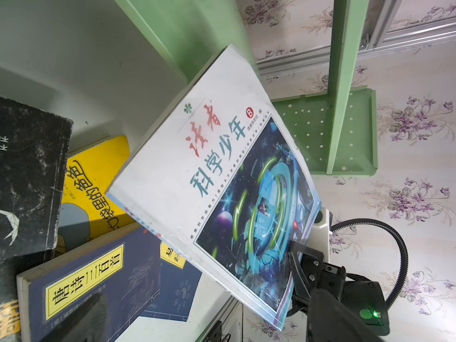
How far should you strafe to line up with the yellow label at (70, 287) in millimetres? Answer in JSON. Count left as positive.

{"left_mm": 135}

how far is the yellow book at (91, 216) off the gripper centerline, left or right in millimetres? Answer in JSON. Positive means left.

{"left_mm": 140}

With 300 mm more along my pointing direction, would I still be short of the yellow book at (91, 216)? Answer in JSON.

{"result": false}

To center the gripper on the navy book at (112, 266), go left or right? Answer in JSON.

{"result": "left"}

